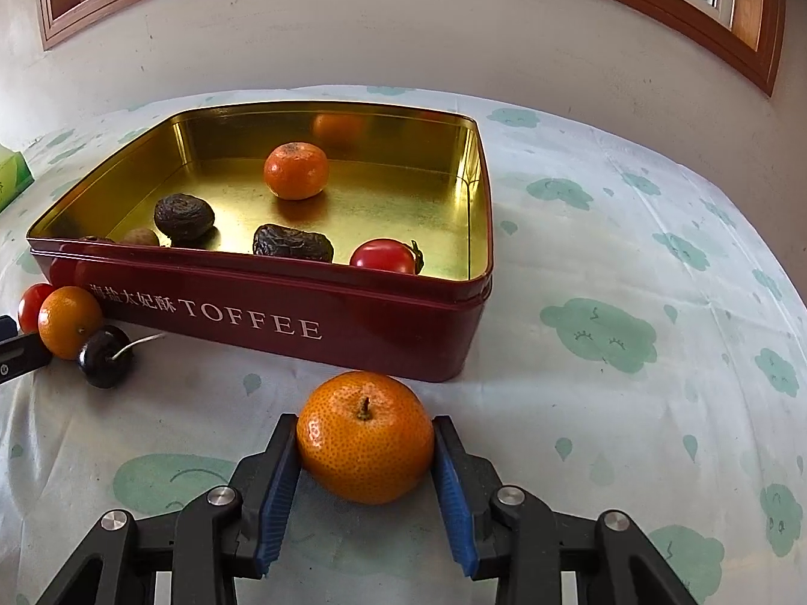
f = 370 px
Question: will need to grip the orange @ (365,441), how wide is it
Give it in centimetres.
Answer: Looks like 4.1 centimetres.

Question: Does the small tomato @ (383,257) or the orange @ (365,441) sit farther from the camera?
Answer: The small tomato is the farther one.

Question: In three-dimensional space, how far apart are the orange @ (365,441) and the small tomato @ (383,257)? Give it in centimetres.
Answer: About 8.4 centimetres apart.

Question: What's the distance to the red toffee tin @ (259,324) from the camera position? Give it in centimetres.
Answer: About 13.8 centimetres from the camera.

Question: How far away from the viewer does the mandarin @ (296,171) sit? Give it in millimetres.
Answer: I'd estimate 202 millimetres.

